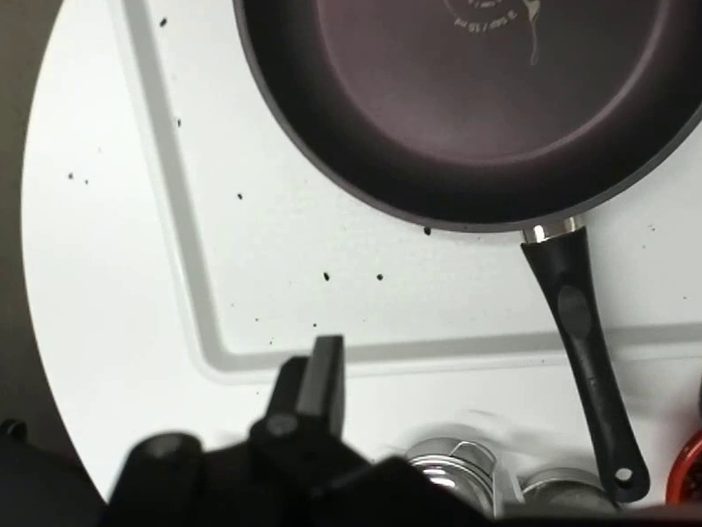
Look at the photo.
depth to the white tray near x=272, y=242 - 52.1 centimetres
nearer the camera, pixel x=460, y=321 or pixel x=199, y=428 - Pixel x=460, y=321
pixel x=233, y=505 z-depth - 11.3 centimetres
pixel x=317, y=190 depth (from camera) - 50.0 centimetres
